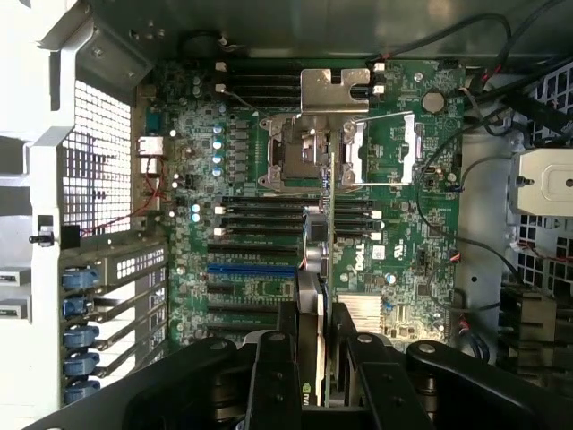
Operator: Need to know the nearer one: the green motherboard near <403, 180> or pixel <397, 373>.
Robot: Pixel <397, 373>.
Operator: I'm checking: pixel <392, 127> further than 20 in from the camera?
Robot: No.
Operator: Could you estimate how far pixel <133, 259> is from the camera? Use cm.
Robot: 28.6 cm.
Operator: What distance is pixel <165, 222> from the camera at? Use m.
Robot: 0.356 m.
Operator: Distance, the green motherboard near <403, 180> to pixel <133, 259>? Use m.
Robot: 0.231 m.
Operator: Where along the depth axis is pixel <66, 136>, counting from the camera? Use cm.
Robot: 21.2 cm.
